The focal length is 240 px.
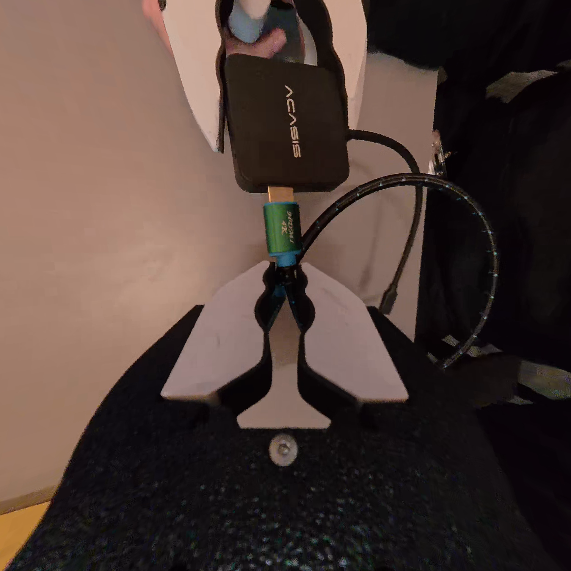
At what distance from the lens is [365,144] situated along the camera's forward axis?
259mm

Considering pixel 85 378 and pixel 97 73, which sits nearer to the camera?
pixel 97 73

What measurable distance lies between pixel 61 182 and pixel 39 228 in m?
0.044

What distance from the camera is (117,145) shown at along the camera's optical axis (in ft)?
0.679

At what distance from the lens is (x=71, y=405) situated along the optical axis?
23.7 cm

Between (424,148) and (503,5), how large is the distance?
115 millimetres

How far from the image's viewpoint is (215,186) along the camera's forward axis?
0.760ft

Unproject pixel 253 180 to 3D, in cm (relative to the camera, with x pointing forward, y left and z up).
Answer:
(11.5, 1.5, 5.0)

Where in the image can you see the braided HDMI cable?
(432,182)

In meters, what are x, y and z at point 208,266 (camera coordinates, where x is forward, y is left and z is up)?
(0.244, 0.079, 0.020)

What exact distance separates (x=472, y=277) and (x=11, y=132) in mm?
504

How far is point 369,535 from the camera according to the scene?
0.039 m

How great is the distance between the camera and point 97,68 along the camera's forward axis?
19.4 centimetres

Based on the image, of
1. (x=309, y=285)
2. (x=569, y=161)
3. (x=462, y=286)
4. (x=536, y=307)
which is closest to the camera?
(x=309, y=285)

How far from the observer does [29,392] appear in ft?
0.742

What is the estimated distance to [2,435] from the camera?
227 millimetres

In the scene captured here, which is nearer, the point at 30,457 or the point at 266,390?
the point at 266,390

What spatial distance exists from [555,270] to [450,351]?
0.268 m
